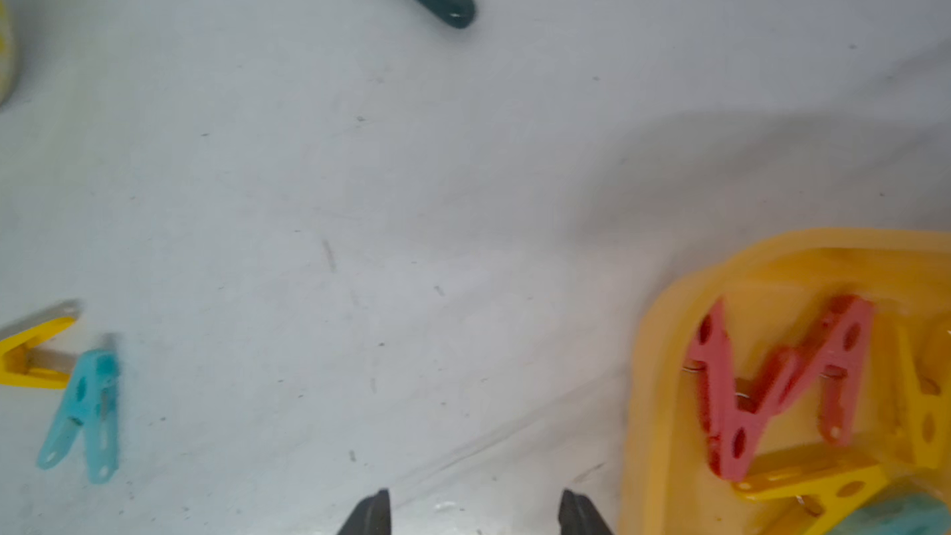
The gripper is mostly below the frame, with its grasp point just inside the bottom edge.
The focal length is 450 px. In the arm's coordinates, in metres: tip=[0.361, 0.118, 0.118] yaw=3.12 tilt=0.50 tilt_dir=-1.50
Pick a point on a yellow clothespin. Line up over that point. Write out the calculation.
Yellow clothespin: pixel (834, 480)
Where the gripper would land: (491, 398)
Offset right in the picture ≈ 0.138 m
Offset up in the picture ≈ -0.025 m
Picture right, in the arm's axes = (cos(yaw), sin(yaw)) = (cos(3.12), sin(3.12)) = (-1.000, 0.022)
Picture up, in the arm's axes = (-sin(yaw), cos(yaw)) = (-0.022, -1.000)
Move = offset right · picture right + offset up · picture up = 0.138 · (-1.000, 0.022) + (-0.025) · (-0.022, -1.000) = (-0.137, 0.028) m
Goal = tip + move = (0.361, 0.118) + (-0.137, 0.028) = (0.224, 0.146) m
Distance to move = √((-0.137)² + 0.028²) = 0.140 m
Already lined up (within 0.02 m)? 0.140 ≥ 0.02, so no
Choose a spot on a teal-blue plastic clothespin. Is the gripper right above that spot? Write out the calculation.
Teal-blue plastic clothespin: pixel (892, 530)
Where the gripper would land: (491, 398)
Offset right in the picture ≈ 0.165 m
Offset up in the picture ≈ -0.045 m
Picture right, in the arm's axes = (cos(yaw), sin(yaw)) = (cos(3.12), sin(3.12)) = (-1.000, 0.022)
Picture up, in the arm's axes = (-sin(yaw), cos(yaw)) = (-0.022, -1.000)
Move = offset right · picture right + offset up · picture up = 0.165 · (-1.000, 0.022) + (-0.045) · (-0.022, -1.000) = (-0.164, 0.049) m
Goal = tip + move = (0.361, 0.118) + (-0.164, 0.049) = (0.197, 0.167) m
Distance to move = √((-0.164)² + 0.049²) = 0.171 m
Lined up (within 0.02 m)? 0.171 ≥ 0.02, so no
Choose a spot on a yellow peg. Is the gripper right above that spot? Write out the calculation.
Yellow peg: pixel (932, 377)
Where the gripper would land: (491, 398)
Offset right in the picture ≈ 0.182 m
Offset up in the picture ≈ 0.013 m
Picture right, in the arm's axes = (cos(yaw), sin(yaw)) = (cos(3.12), sin(3.12)) = (-1.000, 0.022)
Picture up, in the arm's axes = (-sin(yaw), cos(yaw)) = (-0.022, -1.000)
Move = offset right · picture right + offset up · picture up = 0.182 · (-1.000, 0.022) + 0.013 · (-0.022, -1.000) = (-0.182, -0.009) m
Goal = tip + move = (0.361, 0.118) + (-0.182, -0.009) = (0.179, 0.109) m
Distance to move = √((-0.182)² + (-0.009)²) = 0.182 m
Lined up (within 0.02 m)? 0.182 ≥ 0.02, so no
